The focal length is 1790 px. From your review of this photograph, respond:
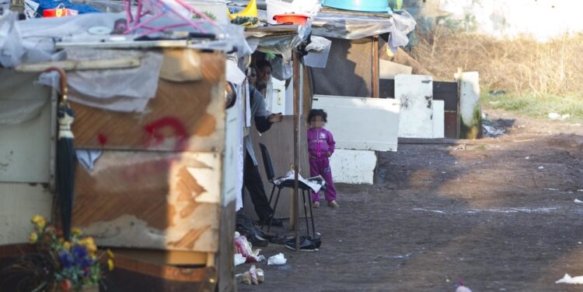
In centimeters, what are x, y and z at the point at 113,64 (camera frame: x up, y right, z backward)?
(52, -114, -1149)

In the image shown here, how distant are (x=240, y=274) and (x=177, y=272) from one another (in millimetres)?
4256

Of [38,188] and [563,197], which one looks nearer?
[38,188]

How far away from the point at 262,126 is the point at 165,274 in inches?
352

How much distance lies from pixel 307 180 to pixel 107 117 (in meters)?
8.58

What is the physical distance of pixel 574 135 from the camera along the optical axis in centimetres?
4037

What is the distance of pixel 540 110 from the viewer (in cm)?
5259

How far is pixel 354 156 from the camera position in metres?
30.2

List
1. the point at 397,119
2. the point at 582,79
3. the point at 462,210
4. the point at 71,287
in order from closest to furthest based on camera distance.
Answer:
the point at 71,287 → the point at 462,210 → the point at 397,119 → the point at 582,79

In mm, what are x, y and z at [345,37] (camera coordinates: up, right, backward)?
(1773, 886, -29453)

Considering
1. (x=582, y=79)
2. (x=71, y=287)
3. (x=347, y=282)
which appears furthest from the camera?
(x=582, y=79)

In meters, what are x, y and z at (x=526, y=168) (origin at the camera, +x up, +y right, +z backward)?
(-0.41, 4.23, -32.28)

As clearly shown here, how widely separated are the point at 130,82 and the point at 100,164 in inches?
24.5

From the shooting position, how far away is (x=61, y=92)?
448 inches

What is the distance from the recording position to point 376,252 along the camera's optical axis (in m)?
18.8

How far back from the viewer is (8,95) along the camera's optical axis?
1173cm

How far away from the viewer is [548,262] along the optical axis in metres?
17.5

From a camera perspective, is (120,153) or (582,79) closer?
(120,153)

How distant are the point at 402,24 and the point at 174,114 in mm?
18662

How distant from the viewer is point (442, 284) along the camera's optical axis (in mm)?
15328

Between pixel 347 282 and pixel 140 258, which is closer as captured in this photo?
pixel 140 258

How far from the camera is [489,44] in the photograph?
69.5 metres

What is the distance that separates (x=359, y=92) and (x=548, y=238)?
1163cm
